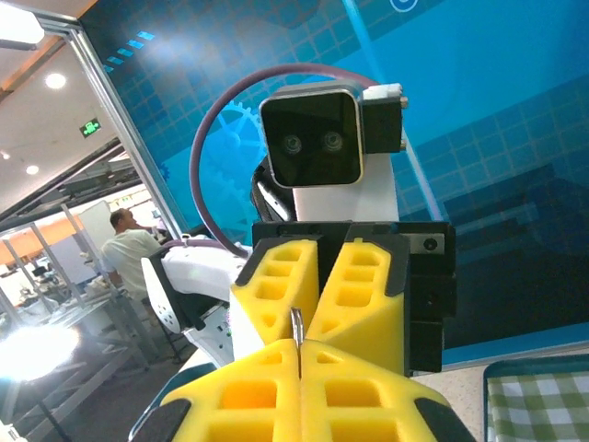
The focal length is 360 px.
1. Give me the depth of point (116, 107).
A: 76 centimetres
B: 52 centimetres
A
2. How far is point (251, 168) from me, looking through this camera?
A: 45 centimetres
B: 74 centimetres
B
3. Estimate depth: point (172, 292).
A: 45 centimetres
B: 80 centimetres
A
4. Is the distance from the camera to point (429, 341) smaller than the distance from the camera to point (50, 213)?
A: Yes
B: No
A
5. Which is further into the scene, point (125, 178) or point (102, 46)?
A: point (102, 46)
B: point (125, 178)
B
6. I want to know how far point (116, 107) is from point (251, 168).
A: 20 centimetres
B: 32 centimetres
B
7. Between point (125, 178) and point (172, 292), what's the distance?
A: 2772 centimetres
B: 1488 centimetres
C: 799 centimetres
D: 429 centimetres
D
